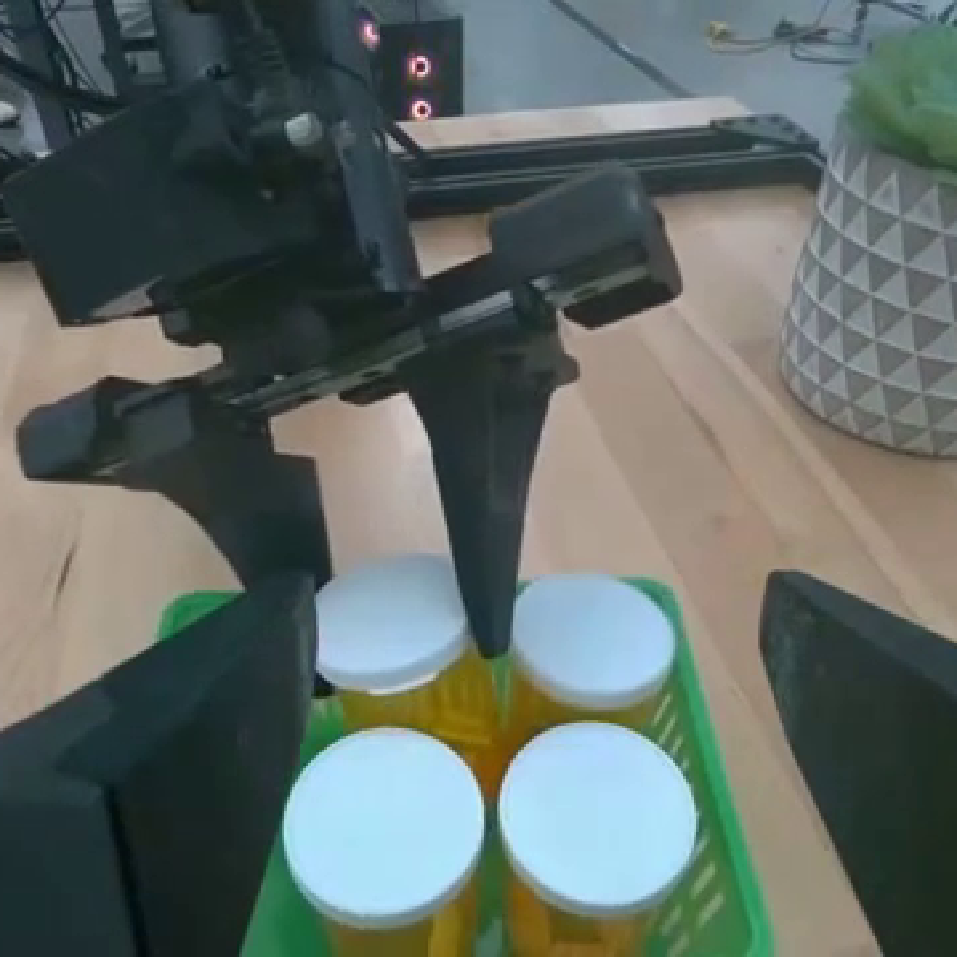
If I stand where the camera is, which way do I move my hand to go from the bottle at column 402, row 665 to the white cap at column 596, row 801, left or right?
right
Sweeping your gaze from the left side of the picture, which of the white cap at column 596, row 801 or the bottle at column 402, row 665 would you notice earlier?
the bottle
